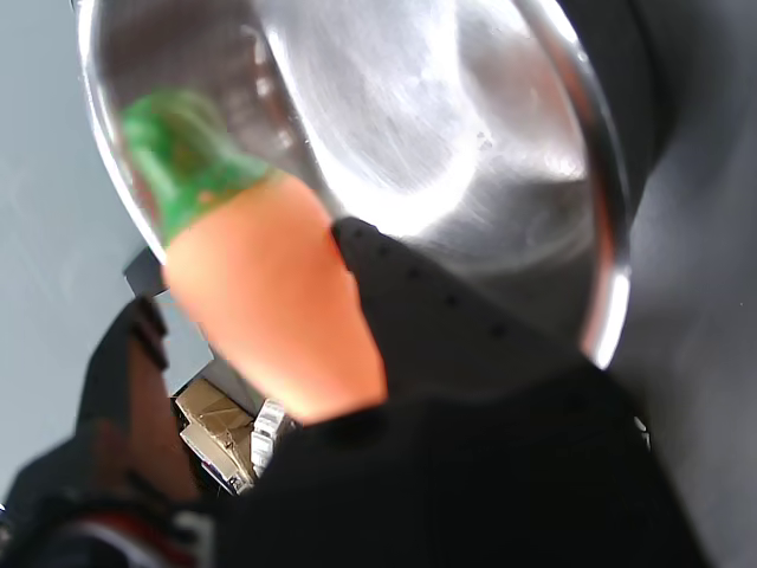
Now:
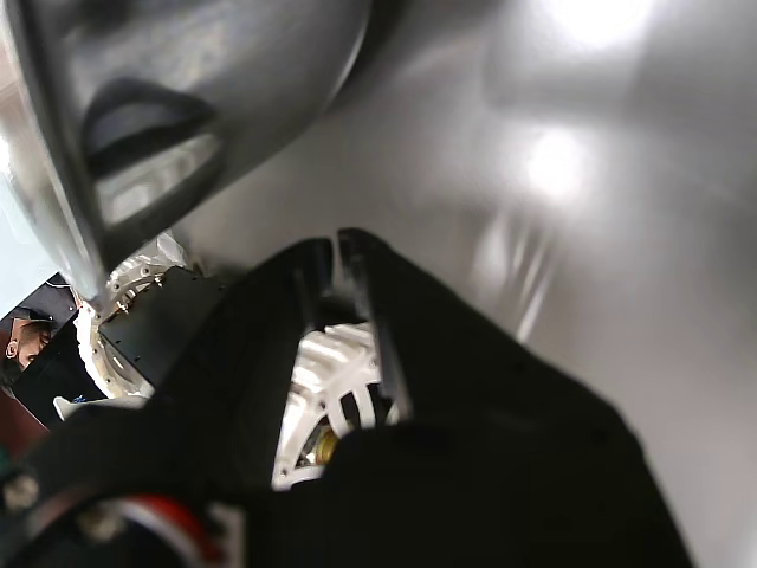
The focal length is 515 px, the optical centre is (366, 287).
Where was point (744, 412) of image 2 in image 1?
out of view
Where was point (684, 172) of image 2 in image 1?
out of view
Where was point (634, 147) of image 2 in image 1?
out of view
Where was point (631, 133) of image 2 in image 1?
out of view
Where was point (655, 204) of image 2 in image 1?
out of view
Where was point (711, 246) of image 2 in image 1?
out of view
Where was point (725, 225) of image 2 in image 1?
out of view
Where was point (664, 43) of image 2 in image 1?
out of view
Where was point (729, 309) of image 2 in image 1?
out of view
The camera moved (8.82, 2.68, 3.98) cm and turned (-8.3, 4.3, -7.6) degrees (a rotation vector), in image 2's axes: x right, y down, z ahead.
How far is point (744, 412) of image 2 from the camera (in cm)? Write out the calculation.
Same point in image 1: out of view, so can't triangulate
Estimated depth ≈ 11.8 cm
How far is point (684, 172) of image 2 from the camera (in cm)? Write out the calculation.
Same point in image 1: out of view, so can't triangulate
Estimated depth ≈ 9.9 cm
